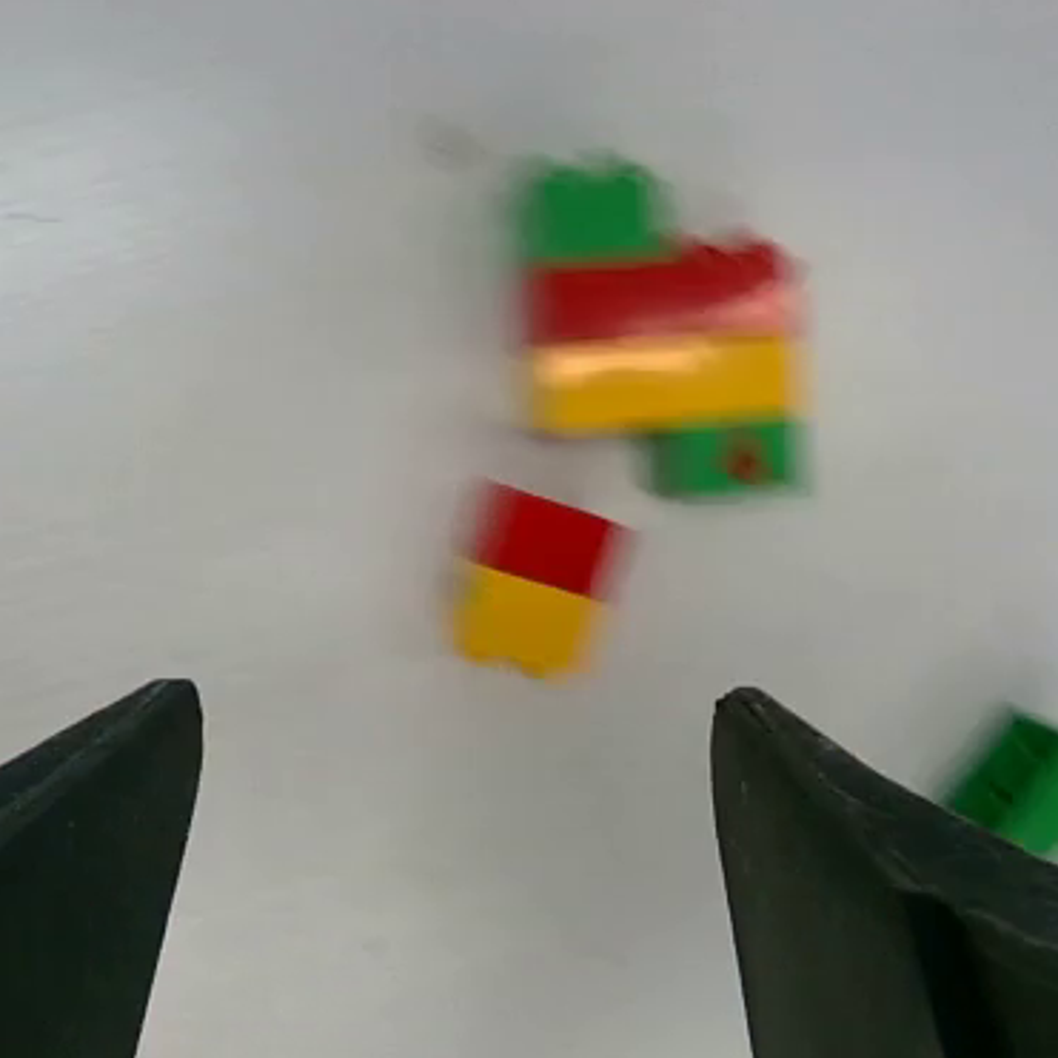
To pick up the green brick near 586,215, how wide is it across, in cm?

Around 2.2 centimetres.

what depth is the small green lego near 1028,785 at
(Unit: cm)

Around 31.3 centimetres.

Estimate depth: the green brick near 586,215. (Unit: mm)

Around 258 millimetres.

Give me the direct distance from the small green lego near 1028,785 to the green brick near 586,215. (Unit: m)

Around 0.200 metres.

